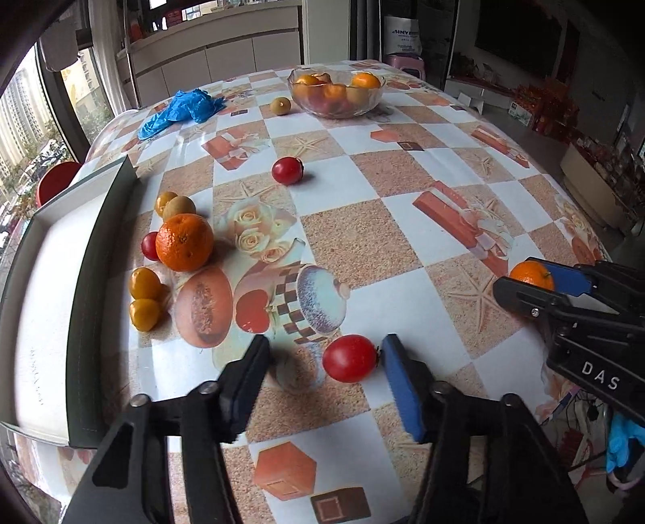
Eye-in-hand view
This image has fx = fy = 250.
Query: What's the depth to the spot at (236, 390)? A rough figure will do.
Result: ~7cm.
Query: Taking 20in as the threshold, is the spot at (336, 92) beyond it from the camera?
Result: No.
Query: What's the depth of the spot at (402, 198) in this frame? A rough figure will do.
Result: ~18cm.
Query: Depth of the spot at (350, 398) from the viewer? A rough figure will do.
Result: ~11cm.
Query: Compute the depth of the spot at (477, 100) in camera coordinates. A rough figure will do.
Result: ~160cm.
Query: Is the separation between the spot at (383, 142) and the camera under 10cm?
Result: No.
